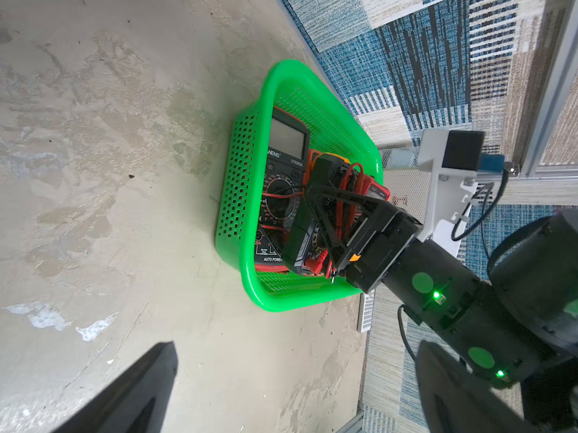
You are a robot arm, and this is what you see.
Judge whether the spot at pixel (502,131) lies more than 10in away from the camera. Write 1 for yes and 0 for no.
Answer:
1
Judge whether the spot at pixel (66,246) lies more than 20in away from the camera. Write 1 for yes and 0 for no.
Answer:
0
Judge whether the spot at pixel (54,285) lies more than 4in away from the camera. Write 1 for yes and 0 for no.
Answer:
1
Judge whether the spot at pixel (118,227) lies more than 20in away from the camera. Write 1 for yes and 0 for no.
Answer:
0
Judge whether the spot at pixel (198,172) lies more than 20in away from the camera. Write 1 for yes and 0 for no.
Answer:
0
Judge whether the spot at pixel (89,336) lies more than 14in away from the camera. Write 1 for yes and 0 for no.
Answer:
0
